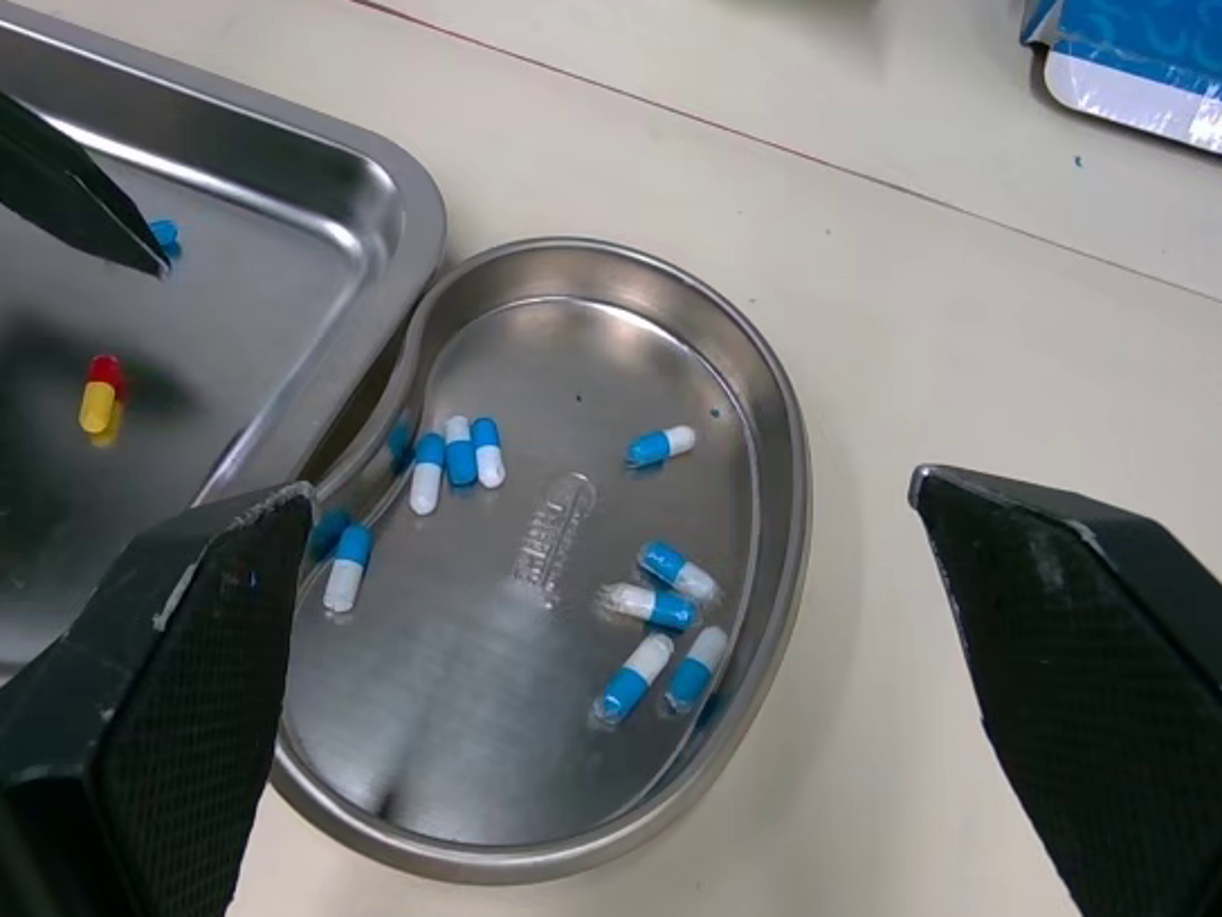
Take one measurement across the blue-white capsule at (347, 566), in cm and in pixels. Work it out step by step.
True size ≈ 2.1 cm
Opposite edges: (334, 609), (361, 526)
Apparent size = √((361 - 334)² + (609 - 526)²) = 87 px
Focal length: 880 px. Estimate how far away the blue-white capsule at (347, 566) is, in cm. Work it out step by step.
Depth = focal length × true size / apparent size = 880 × 2.1 / 87 = 21.2 cm
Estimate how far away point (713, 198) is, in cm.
30.6
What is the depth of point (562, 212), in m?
0.29
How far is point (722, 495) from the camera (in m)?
0.23
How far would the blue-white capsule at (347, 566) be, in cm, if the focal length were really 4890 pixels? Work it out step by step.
Depth = focal length × true size / apparent size = 4890 × 2.1 / 87 = 118.0 cm
